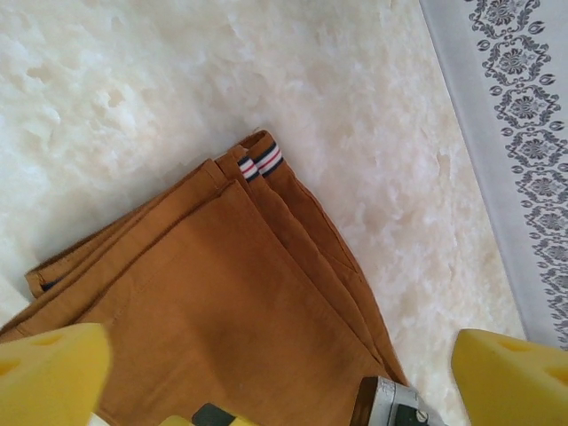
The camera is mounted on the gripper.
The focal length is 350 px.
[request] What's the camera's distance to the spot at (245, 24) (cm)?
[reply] Approximately 31.1 centimetres
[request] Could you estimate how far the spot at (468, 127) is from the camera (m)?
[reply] Approximately 0.487 metres
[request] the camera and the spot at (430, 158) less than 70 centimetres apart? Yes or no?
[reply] Yes
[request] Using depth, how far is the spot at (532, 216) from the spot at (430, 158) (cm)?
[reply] Approximately 20.3 centimetres
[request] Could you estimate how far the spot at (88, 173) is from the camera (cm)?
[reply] Approximately 25.8 centimetres
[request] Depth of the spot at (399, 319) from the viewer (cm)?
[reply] Approximately 45.0 centimetres
